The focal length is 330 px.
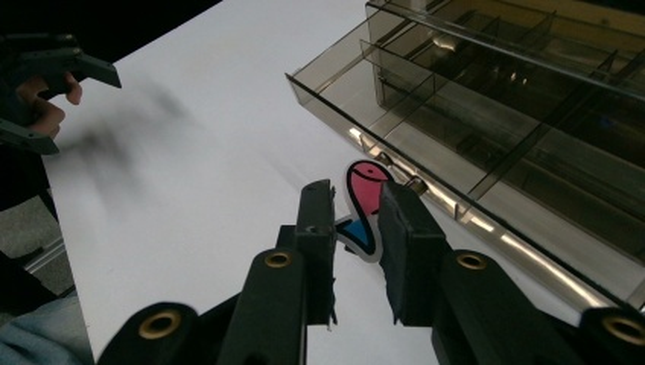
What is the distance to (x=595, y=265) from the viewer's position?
20.2 centimetres

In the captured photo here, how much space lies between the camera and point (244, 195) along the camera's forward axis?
30.6cm

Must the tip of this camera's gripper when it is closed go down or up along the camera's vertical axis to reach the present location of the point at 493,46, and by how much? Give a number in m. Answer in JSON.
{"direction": "up", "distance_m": 0.084}

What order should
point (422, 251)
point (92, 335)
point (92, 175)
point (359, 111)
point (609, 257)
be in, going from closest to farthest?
point (422, 251) < point (609, 257) < point (92, 335) < point (359, 111) < point (92, 175)

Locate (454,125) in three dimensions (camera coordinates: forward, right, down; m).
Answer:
(0.257, 0.103, -0.044)

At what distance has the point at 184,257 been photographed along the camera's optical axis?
28.2cm

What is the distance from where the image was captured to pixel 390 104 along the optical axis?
0.31m

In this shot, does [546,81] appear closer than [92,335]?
Yes

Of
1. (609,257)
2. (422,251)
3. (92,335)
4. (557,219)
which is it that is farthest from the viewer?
(92,335)

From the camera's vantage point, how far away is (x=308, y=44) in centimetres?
43.2

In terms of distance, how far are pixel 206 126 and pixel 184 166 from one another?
57 mm

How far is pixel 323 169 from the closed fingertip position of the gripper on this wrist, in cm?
19.1

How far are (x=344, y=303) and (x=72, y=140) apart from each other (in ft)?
1.39

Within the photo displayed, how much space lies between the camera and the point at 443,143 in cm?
28.3

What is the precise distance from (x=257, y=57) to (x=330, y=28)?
0.345ft

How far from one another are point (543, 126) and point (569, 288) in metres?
0.10

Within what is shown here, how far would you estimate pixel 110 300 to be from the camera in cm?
27.5

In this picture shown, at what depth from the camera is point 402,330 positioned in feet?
0.68

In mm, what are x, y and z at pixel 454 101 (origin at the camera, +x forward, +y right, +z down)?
(241, 96, -59)

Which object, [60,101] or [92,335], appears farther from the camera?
[60,101]

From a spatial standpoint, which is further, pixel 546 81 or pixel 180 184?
pixel 180 184

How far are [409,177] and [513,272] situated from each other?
103 mm

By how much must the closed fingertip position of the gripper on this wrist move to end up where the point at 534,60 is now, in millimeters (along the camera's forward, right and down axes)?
(60, 103, -71)

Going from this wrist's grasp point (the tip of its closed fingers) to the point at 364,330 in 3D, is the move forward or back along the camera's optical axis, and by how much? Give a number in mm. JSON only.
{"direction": "forward", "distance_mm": 102}

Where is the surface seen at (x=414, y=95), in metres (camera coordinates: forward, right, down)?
(0.275, 0.077, -0.073)

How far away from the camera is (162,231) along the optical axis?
30.6 cm

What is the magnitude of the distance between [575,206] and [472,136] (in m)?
0.08
